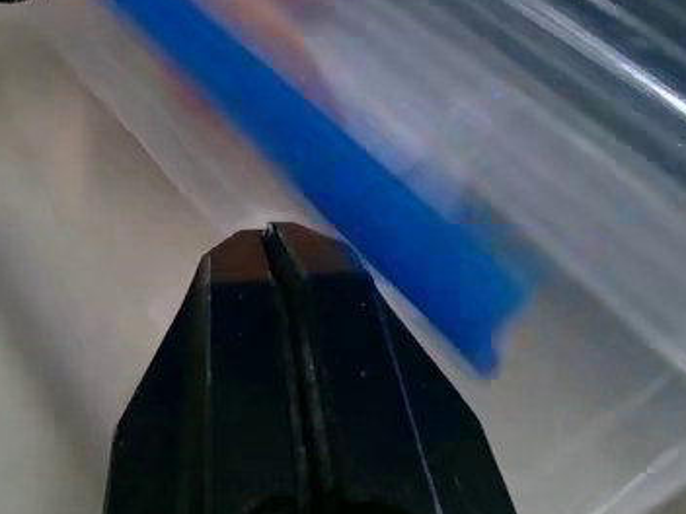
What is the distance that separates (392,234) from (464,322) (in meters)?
0.013

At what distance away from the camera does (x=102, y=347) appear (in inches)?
6.80

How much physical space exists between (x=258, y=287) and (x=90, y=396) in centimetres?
10.4

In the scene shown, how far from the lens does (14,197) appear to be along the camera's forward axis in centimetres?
19.6

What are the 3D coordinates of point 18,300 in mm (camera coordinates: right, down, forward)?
(-78, 11, 177)

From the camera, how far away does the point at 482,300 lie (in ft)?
0.295

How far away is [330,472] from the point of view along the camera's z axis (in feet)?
0.196

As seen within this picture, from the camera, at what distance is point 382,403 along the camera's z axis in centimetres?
6.5

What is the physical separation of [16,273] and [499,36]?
0.150 metres

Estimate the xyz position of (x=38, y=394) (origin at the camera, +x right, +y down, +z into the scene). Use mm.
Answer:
(-67, 30, 163)

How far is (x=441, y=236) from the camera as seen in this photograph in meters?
0.091

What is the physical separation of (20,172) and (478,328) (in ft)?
0.509

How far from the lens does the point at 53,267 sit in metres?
0.184

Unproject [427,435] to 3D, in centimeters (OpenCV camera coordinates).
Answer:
(0.7, 1.4, 6.5)

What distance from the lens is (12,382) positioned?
0.164 metres

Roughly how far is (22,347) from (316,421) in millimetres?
128

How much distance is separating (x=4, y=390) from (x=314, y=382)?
122mm

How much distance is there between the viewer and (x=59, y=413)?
0.161 m
